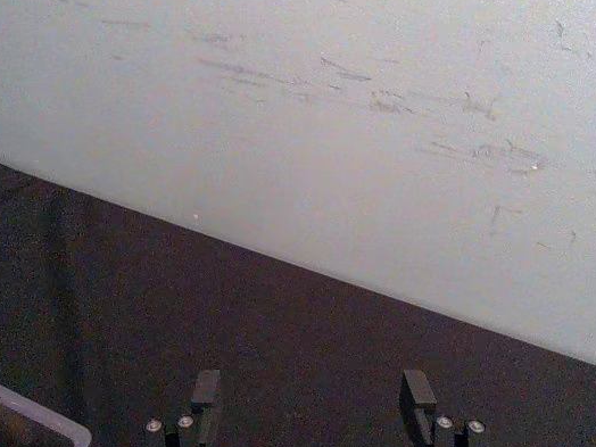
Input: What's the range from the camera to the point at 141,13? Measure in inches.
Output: It's about 14.0 inches away.
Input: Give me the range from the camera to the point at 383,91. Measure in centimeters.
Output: Looks like 33.7 centimeters.
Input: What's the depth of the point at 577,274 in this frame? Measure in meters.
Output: Depth: 0.365 meters.
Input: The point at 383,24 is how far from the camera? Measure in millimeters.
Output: The camera is 315 millimeters from the point at 383,24.
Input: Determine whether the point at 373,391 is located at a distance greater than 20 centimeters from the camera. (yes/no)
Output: Yes.
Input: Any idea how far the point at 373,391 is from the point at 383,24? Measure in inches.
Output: Around 10.2 inches, point to point.
